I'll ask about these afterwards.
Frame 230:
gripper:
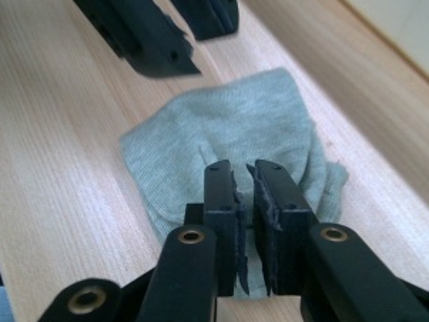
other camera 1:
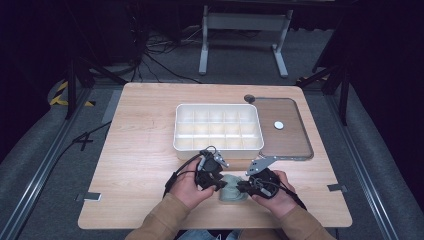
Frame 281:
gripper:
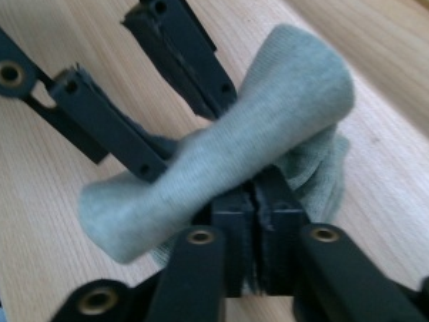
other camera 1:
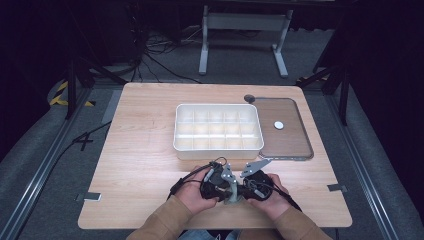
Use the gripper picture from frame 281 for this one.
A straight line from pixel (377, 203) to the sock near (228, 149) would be 7.3 centimetres long.
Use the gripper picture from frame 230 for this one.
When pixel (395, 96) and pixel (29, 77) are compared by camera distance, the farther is pixel (29, 77).
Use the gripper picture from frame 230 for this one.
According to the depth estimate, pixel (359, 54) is 15.9 centimetres from the camera.
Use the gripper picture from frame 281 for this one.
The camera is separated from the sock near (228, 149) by 6.8 centimetres.
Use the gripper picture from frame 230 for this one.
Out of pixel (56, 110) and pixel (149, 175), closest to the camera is pixel (149, 175).
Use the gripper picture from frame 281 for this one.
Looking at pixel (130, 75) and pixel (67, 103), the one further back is pixel (130, 75).
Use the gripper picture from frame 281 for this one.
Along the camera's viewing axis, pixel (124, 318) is 4.3 centimetres out.
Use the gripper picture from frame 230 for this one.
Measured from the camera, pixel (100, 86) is 17.0 centimetres away.
